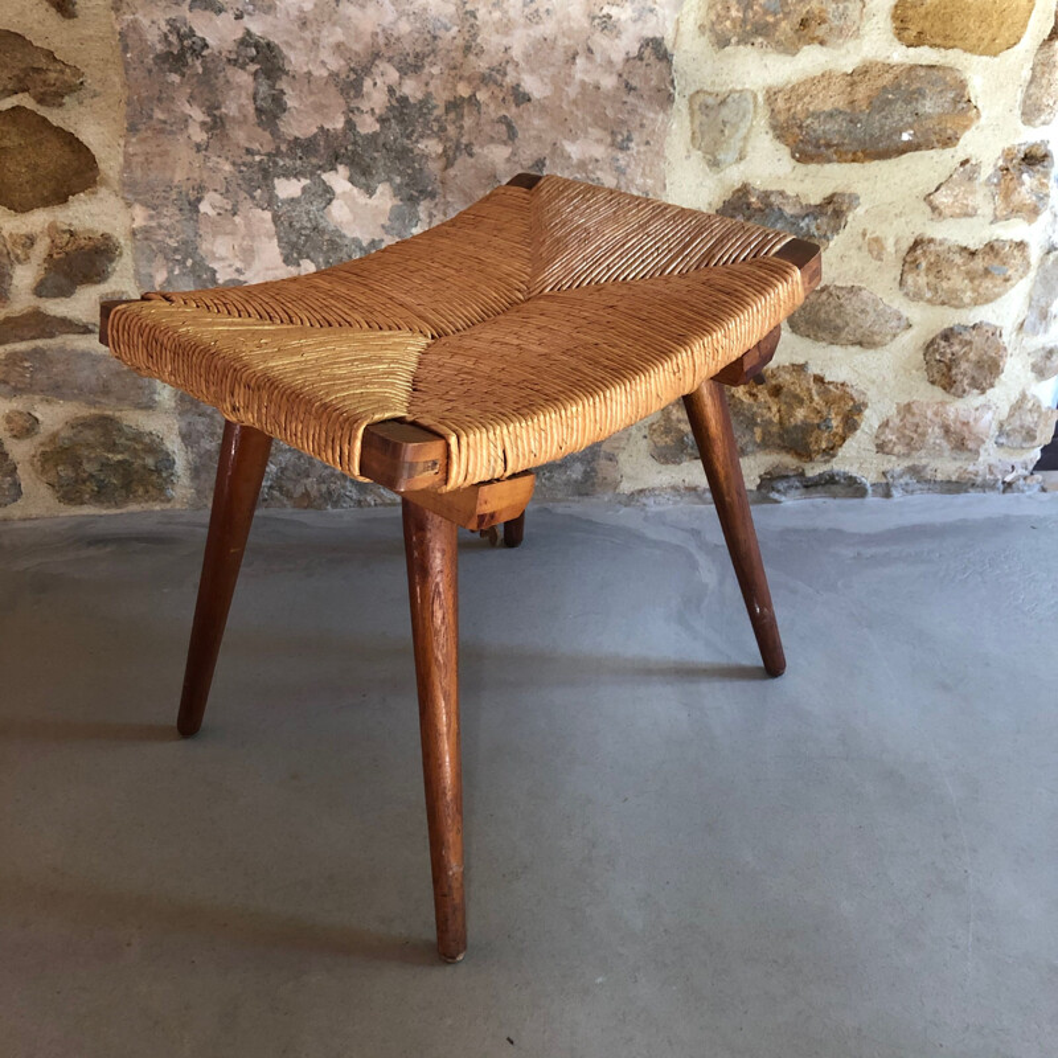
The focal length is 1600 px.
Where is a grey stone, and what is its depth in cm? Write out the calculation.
Position in the image: (873, 113)
Endpoints: (773, 121), (976, 107)
Size in pixels = √((976 - 773)² + (121 - 107)²) = 203 px
True size ≈ 21.0 cm
Depth = focal length · true size / size in pixels = 1600 · 21.0 / 203 = 165.5 cm
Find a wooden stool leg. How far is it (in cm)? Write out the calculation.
Position in the image: (439, 706)
Endpoints: (423, 508), (451, 960)
Size in pixels = √((451 - 423)² + (960 - 508)²) = 453 px
True size ≈ 31.7 cm
Depth = focal length · true size / size in pixels = 1600 · 31.7 / 453 = 112.0 cm
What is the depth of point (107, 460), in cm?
176.6
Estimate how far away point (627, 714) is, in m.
1.438
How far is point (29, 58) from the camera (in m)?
1.544
